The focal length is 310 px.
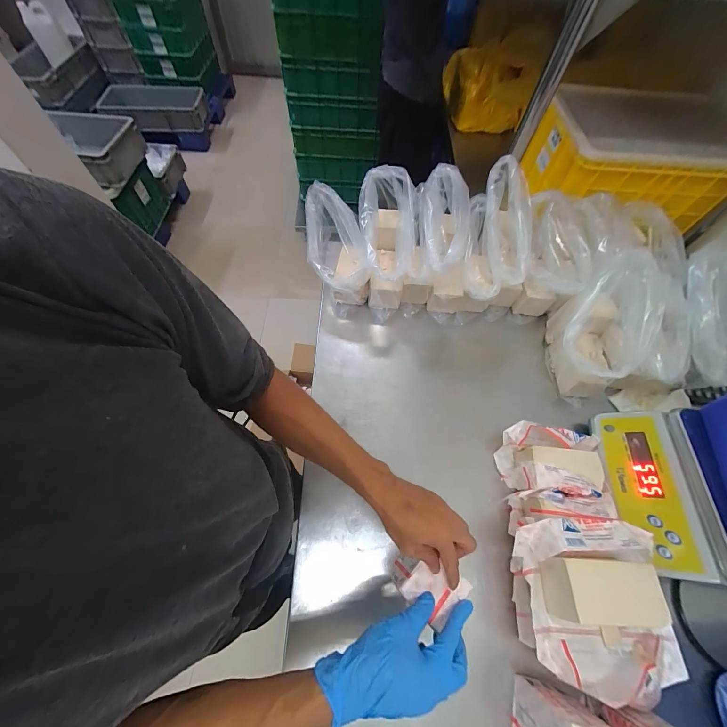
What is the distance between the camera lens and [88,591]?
176 mm

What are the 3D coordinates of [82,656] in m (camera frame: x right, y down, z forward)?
(-0.162, 0.169, 0.176)

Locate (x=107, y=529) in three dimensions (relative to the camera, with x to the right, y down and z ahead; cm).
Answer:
(-15.2, 9.8, 18.1)

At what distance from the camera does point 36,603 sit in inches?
6.01

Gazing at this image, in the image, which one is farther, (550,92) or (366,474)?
(550,92)

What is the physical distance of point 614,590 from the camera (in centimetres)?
37.7

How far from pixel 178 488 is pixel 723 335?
82.6cm

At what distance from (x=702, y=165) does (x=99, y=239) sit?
1241 mm

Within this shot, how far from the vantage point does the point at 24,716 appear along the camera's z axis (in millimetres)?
153

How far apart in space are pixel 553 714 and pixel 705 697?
0.285 metres

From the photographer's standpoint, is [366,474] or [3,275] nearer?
[3,275]

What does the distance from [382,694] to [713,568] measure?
492mm

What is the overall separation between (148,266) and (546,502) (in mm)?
589

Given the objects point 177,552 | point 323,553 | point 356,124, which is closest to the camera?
point 177,552

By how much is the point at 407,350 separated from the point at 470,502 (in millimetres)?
317

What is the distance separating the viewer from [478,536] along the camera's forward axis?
1.738 ft

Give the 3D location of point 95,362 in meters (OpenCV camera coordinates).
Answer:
(-0.152, -0.001, 0.173)

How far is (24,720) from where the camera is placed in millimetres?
153

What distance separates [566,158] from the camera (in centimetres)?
86.2

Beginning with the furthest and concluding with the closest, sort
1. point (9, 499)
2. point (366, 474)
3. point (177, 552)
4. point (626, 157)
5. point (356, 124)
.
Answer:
point (356, 124) > point (626, 157) > point (366, 474) > point (177, 552) > point (9, 499)

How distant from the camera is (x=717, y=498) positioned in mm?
456

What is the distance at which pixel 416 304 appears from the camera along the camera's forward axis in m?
0.722

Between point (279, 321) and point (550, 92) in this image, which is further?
point (279, 321)
